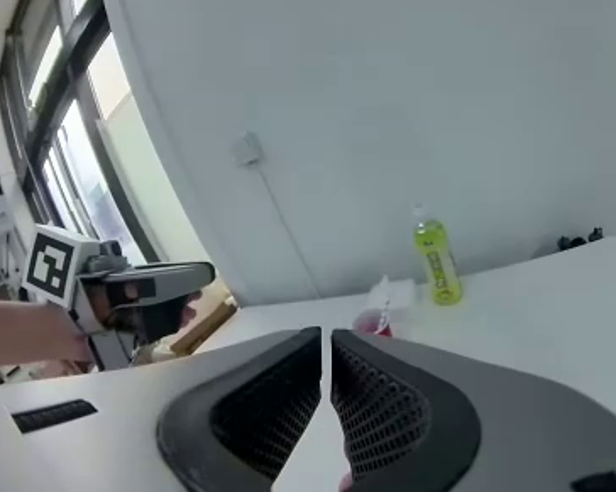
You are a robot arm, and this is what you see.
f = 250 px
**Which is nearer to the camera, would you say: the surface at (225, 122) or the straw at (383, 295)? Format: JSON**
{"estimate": "straw at (383, 295)"}

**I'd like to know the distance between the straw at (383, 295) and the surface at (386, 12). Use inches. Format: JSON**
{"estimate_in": 26.2}

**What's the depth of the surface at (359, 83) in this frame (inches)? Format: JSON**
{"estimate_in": 21.2}

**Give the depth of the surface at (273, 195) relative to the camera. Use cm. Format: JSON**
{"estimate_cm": 76.7}

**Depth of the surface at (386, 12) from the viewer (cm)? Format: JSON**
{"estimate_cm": 43.4}

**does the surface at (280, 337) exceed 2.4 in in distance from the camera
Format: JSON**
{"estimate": true}

